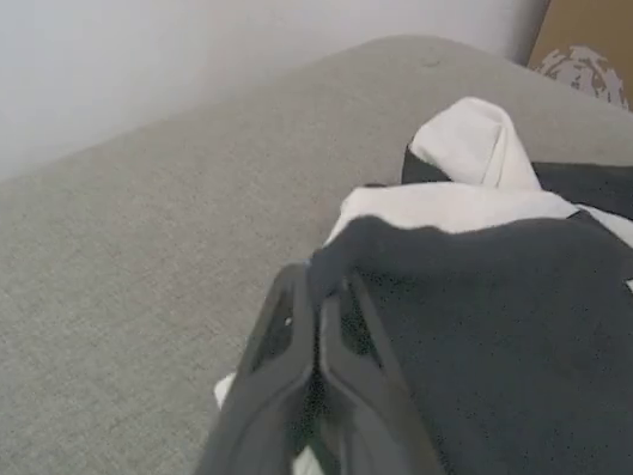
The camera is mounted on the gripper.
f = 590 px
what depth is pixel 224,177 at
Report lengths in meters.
0.372 meters, roughly.
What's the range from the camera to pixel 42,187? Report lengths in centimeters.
It's roughly 36.5 centimeters from the lens.
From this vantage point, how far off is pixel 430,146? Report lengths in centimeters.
30.3 centimeters.
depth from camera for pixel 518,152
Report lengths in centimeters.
About 29.4 centimeters.
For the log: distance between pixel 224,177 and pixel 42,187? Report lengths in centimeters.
Somewhere around 11.0 centimeters.
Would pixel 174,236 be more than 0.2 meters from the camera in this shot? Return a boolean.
true
